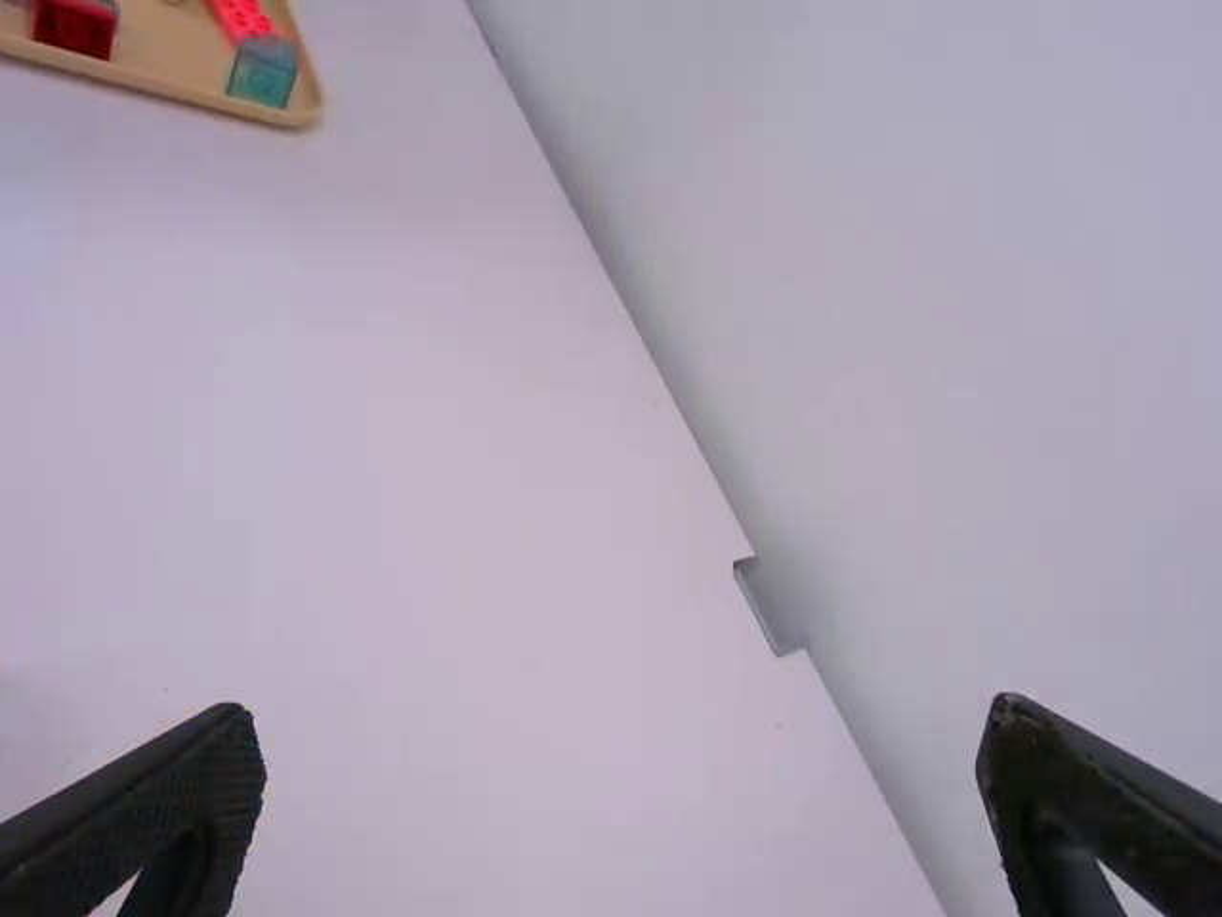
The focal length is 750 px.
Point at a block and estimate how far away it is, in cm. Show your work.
Location: (264, 65)
Opposite edges: (256, 100), (274, 36)
Apparent size = √((274 − 256)² + (100 − 36)²) = 66 px
Actual size ≈ 3.8 cm
Depth = focal length × actual size ÷ apparent size = 750 × 3.8 ÷ 66 = 43.2 cm
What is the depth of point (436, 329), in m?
0.435
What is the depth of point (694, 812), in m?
0.358
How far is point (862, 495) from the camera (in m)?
0.465
